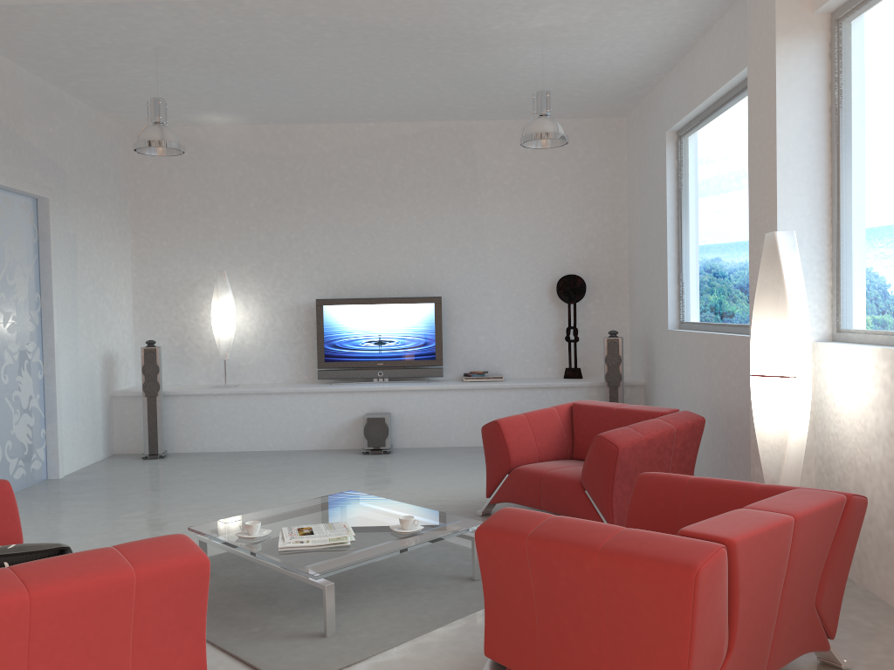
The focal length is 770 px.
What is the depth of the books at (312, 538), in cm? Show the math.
Endpoints: (278, 540), (354, 533)
True size ≈ 38.0 cm
Size in the image = √((354 − 278)² + (540 − 533)²) = 76 px
Depth = focal length × true size / size in the image = 770 × 38.0 / 76 = 385.0 cm
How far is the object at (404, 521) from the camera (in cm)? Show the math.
Endpoints: (389, 527), (423, 527)
True size ≈ 17.5 cm
Size in the image = 423 − 389 = 34 px
Depth = focal length × true size / size in the image = 770 × 17.5 / 34 = 396.3 cm
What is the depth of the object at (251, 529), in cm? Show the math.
Endpoints: (236, 533), (270, 532)
True size ≈ 17.3 cm
Size in the image = √((270 − 236)² + (533 − 532)²) = 34 px
Depth = focal length × true size / size in the image = 770 × 17.3 / 34 = 391.8 cm
